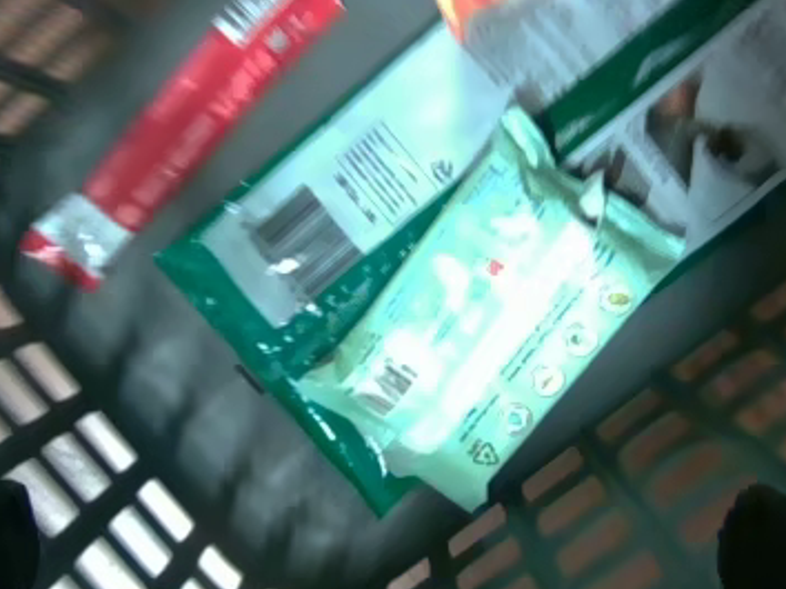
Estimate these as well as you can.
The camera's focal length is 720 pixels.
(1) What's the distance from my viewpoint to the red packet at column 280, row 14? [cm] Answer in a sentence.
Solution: The red packet at column 280, row 14 sits 27.4 cm from the camera.
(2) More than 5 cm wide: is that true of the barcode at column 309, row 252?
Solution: no
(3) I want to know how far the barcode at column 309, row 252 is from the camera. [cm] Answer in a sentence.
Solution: The camera is separated from the barcode at column 309, row 252 by 28.1 cm.
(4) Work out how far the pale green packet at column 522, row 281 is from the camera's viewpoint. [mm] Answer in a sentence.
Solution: Measured from the camera, the pale green packet at column 522, row 281 is 255 mm away.
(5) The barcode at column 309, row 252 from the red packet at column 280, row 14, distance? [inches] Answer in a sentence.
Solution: Measured point to point, the barcode at column 309, row 252 and the red packet at column 280, row 14 are 3.6 in apart.
